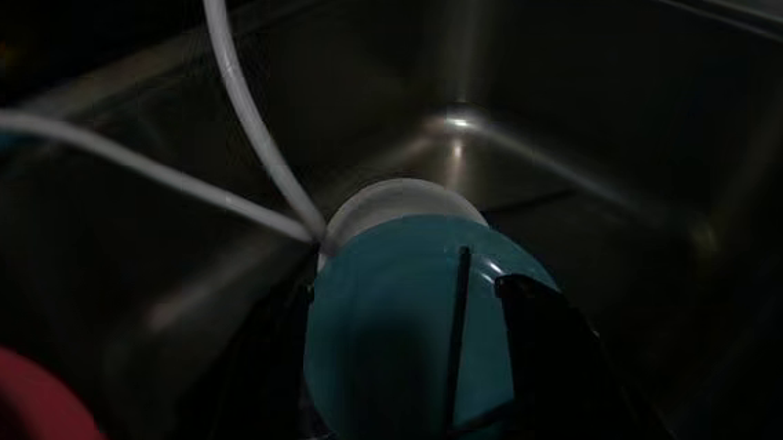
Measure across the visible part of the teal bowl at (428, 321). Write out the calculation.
Physical size ~ 19.2 cm
Opposite edges: (329, 428), (506, 238)
Size in pixels = sqrt((506 - 329)**2 + (428 - 238)**2) = 260 px
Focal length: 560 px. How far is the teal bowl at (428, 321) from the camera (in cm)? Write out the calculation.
Depth = focal length * physical size / size in pixels = 560 * 19.2 / 260 = 41.4 cm
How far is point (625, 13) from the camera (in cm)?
42.8
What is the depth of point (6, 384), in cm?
18.9
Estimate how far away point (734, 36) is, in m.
0.382
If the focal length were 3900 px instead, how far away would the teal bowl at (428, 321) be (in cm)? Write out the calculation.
Depth = focal length * physical size / size in pixels = 3900 * 19.2 / 260 = 288.0 cm
